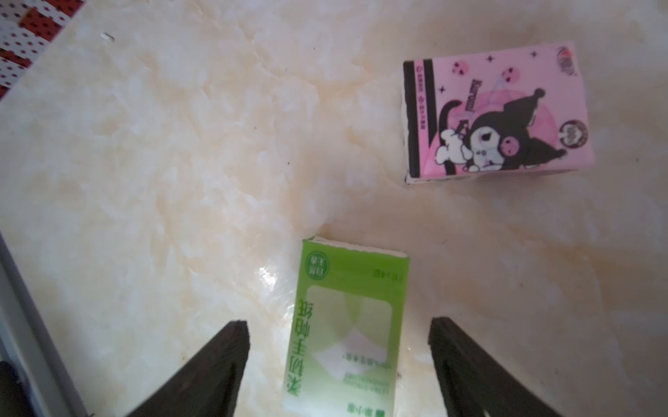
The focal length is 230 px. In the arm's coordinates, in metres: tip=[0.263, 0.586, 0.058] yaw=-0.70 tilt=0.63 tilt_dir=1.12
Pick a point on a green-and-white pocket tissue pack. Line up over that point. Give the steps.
Green-and-white pocket tissue pack: pixel (347, 325)
Spot straight below the gripper: (340, 330)
Error right in the picture ≈ 0.004 m
Error up in the picture ≈ 0.002 m
Picture right, in the arm's axes = (cos(yaw), sin(yaw)) = (cos(-0.70), sin(-0.70)) = (0.765, -0.644)
Picture up, in the arm's axes = (-sin(yaw), cos(yaw)) = (0.644, 0.765)
Move = error right * picture right + error up * picture up = 0.004 * (0.765, -0.644) + 0.002 * (0.644, 0.765) = (0.004, -0.001) m
Goal = tip + move = (0.263, 0.586) + (0.004, -0.001) = (0.267, 0.585) m
Length of the move = sqrt(0.004^2 + (-0.001)^2) = 0.004 m
Lined up to begin with (within 0.02 m)? 0.004 < 0.02, so yes
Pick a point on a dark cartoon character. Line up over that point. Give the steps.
Dark cartoon character: pixel (494, 115)
Spot straight below the gripper: (340, 330)
Error right in the picture ≈ 0.069 m
Error up in the picture ≈ 0.088 m
Picture right, in the arm's axes = (cos(yaw), sin(yaw)) = (cos(-0.70), sin(-0.70)) = (0.765, -0.644)
Picture up, in the arm's axes = (-sin(yaw), cos(yaw)) = (0.644, 0.765)
Move = error right * picture right + error up * picture up = 0.069 * (0.765, -0.644) + 0.088 * (0.644, 0.765) = (0.109, 0.023) m
Goal = tip + move = (0.263, 0.586) + (0.109, 0.023) = (0.372, 0.609) m
Length of the move = sqrt(0.109^2 + 0.023^2) = 0.111 m
Lined up to begin with (within 0.02 m)? 0.111 >= 0.02, so no
